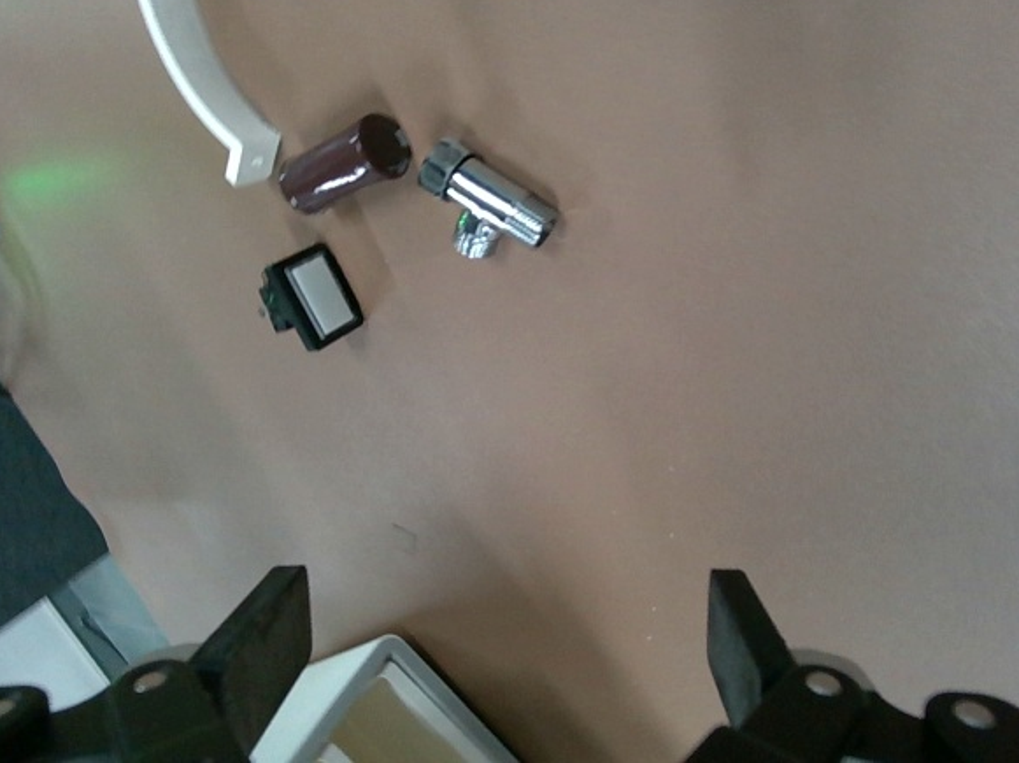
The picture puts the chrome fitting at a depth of twenty-eight centimetres.
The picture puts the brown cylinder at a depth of twenty-nine centimetres.
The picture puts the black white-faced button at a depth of thirty-five centimetres.
